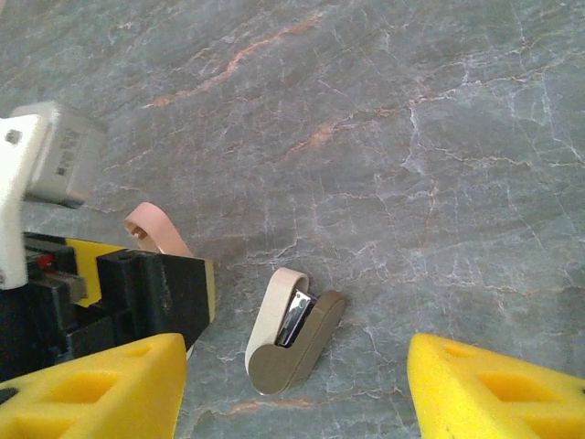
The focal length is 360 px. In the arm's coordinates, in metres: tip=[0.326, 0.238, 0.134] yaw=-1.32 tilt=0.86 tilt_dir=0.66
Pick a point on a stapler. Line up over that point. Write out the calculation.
Stapler: pixel (295, 324)
Where the gripper would land: (387, 341)
Gap right in the picture ≈ -0.045 m
Gap up in the picture ≈ 0.009 m
Picture right, in the arm's axes = (cos(yaw), sin(yaw)) = (cos(-1.32), sin(-1.32)) = (0.248, -0.969)
Picture up, in the arm's axes = (-sin(yaw), cos(yaw)) = (0.969, 0.248)
Move = gap right × picture right + gap up × picture up = -0.045 × (0.248, -0.969) + 0.009 × (0.969, 0.248) = (-0.002, 0.046) m
New position = tip + move = (0.326, 0.238) + (-0.002, 0.046) = (0.324, 0.284) m
Distance to move = √((-0.002)² + 0.046²) = 0.046 m
Lined up already (within 0.02 m)? 0.046 ≥ 0.02, so no
